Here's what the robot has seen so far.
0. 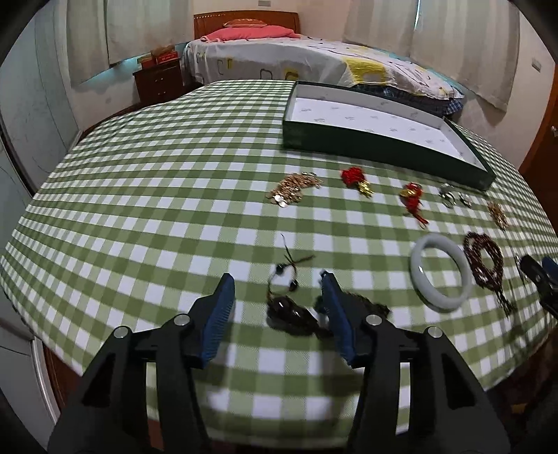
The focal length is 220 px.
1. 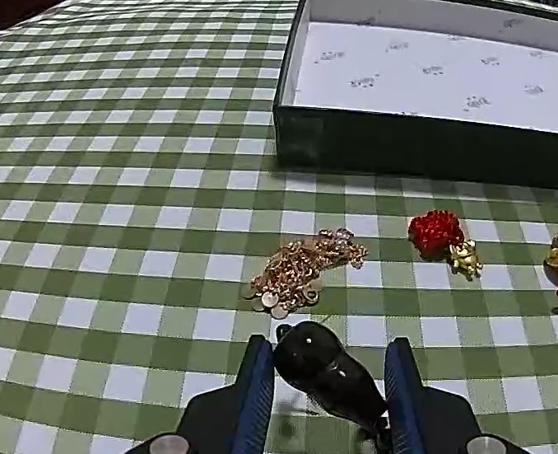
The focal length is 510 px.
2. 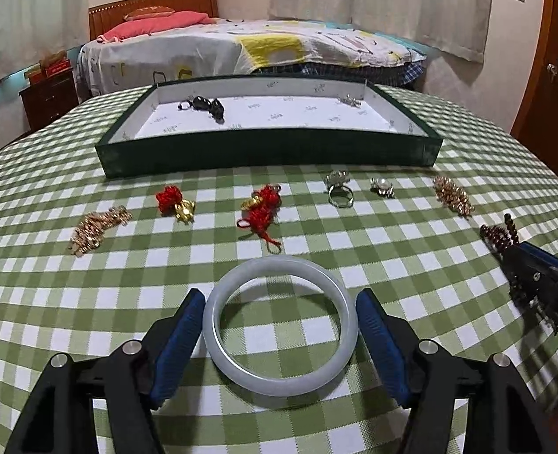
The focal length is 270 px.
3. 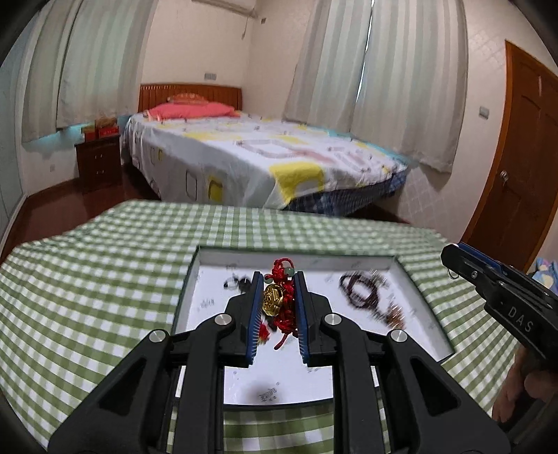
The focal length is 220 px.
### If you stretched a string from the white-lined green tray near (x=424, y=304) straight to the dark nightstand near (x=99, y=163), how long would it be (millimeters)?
2215 mm

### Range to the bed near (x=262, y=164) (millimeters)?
544 mm

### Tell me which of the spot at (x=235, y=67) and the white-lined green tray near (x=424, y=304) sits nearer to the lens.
the white-lined green tray near (x=424, y=304)

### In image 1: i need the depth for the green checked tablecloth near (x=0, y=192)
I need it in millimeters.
247 mm

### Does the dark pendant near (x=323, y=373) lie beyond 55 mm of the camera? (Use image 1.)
yes

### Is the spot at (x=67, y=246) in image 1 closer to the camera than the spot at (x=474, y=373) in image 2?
no

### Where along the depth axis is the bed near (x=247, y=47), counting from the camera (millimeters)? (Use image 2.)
527 mm

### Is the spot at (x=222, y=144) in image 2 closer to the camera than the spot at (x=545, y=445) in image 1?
no

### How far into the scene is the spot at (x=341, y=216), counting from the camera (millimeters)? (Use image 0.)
175 mm

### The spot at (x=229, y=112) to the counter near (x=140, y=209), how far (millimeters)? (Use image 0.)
223 mm

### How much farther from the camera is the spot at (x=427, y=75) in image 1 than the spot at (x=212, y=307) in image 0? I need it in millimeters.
249 mm

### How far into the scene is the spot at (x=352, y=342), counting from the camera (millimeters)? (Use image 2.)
109 mm

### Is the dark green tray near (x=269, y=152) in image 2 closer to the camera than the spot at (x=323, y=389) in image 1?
no

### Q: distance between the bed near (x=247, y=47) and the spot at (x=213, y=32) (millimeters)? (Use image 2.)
246 mm

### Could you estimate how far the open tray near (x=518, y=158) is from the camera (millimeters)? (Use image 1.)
235 mm

